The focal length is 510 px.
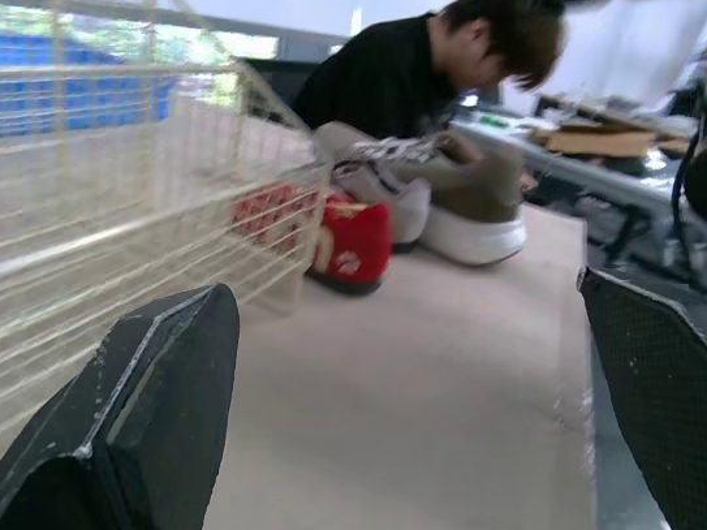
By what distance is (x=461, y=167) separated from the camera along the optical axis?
0.488 meters

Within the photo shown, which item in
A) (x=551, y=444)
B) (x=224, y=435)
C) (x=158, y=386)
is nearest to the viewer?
(x=158, y=386)

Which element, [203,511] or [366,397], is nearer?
[203,511]

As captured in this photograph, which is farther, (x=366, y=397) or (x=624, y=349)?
(x=366, y=397)

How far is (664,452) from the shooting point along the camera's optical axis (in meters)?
0.073

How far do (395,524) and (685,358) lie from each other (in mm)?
170

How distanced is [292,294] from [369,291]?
0.198 ft

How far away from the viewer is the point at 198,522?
0.073 m

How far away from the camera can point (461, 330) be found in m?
0.359

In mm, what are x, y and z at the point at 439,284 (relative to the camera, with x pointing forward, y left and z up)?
(421, -70, -16)

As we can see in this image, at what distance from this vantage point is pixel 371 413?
265mm

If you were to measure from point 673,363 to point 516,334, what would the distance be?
31.0cm

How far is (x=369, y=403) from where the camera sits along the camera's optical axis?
27.2cm

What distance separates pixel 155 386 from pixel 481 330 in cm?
32.5

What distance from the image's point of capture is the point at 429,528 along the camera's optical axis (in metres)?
0.210

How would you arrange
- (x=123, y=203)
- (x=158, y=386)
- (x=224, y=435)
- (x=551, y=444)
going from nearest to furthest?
(x=158, y=386) → (x=224, y=435) → (x=551, y=444) → (x=123, y=203)

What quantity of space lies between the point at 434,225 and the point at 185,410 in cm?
42.3

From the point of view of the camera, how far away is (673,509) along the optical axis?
7.1 centimetres

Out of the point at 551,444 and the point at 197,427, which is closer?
the point at 197,427

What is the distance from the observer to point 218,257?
35.1cm

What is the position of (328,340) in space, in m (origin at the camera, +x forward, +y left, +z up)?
(0.313, 0.015, -0.045)

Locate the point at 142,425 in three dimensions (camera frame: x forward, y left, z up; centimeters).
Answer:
(5.9, 2.4, -1.8)
